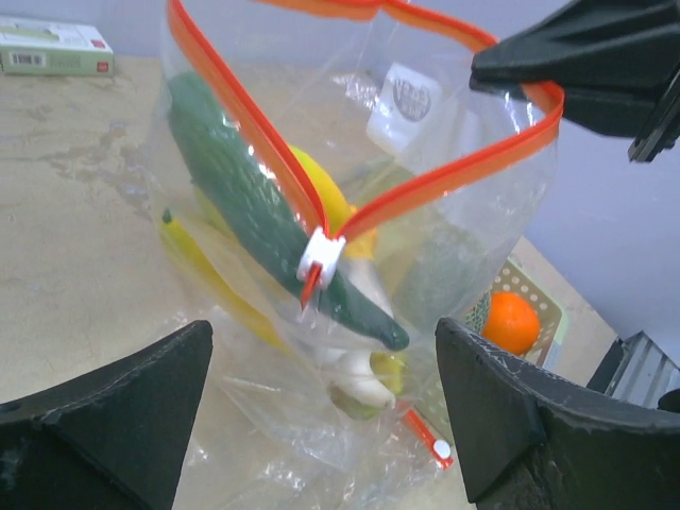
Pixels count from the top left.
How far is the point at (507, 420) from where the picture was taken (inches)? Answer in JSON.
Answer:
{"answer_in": 3.4}
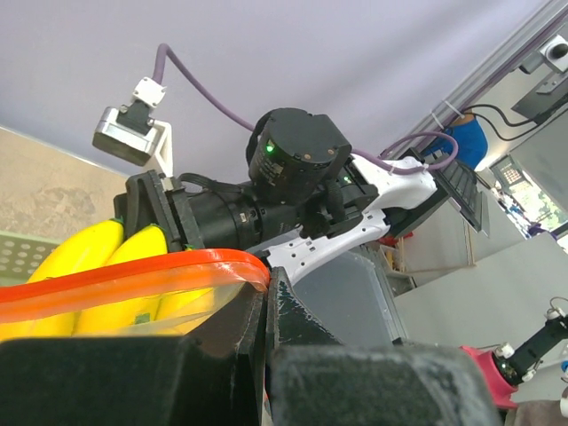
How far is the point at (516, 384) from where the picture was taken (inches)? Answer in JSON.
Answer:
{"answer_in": 35.0}
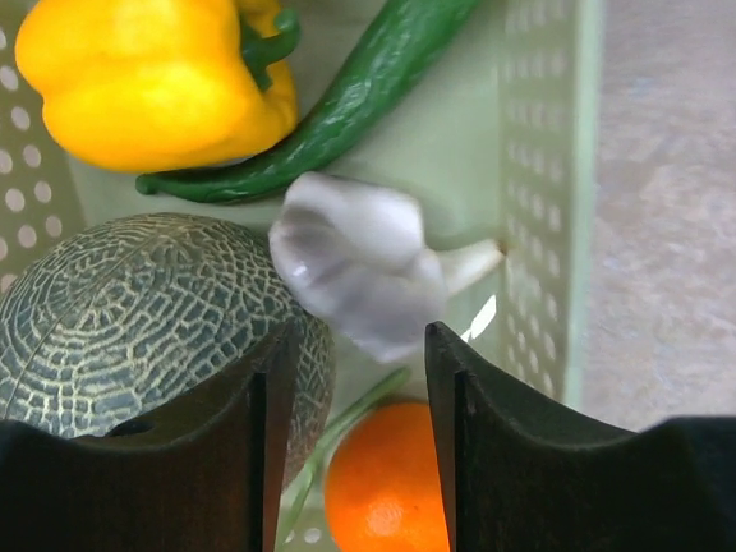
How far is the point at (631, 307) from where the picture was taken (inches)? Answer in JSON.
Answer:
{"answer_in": 9.4}
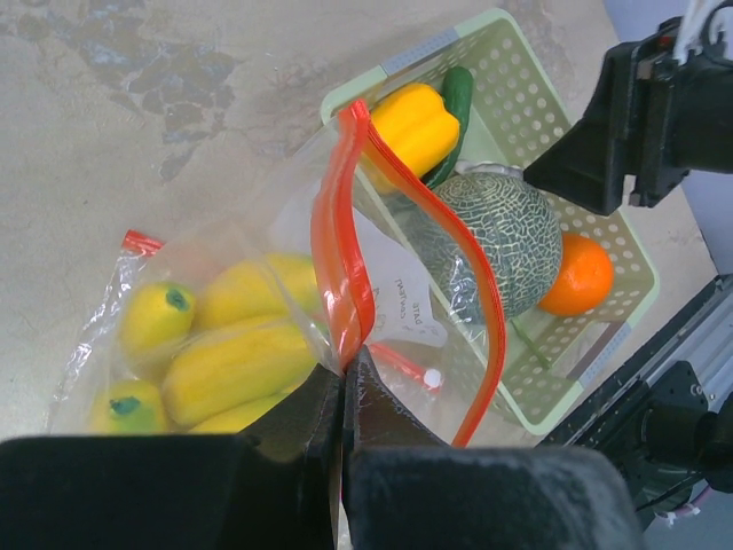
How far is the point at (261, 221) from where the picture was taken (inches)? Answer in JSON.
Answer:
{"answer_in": 13.7}
